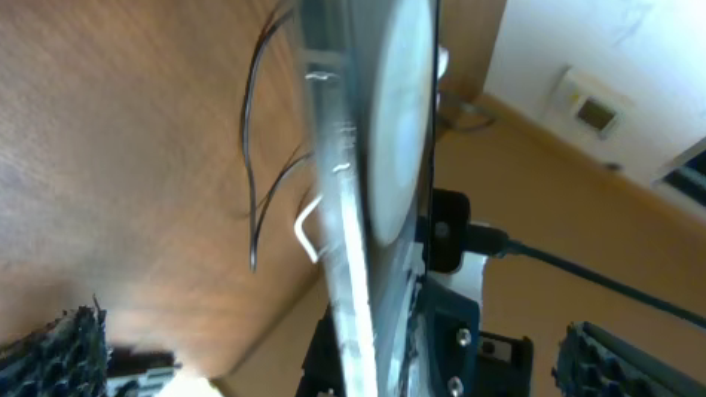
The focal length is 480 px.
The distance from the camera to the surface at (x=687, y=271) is 90.9 centimetres.
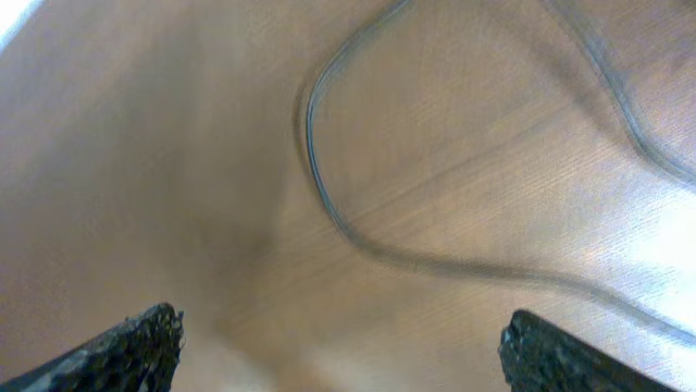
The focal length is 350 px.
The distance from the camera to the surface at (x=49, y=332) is 41.6 centimetres.
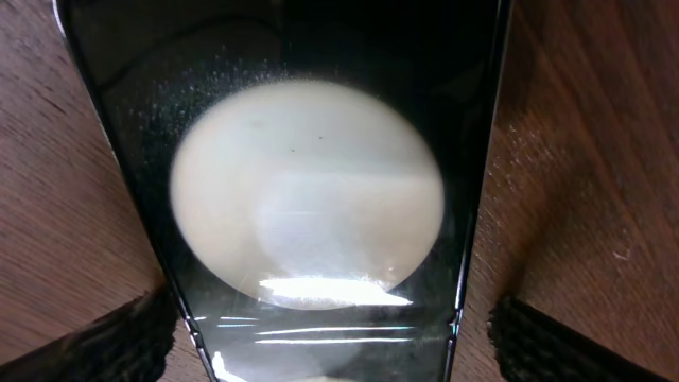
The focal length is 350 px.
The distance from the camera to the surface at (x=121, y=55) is 6.2 centimetres.
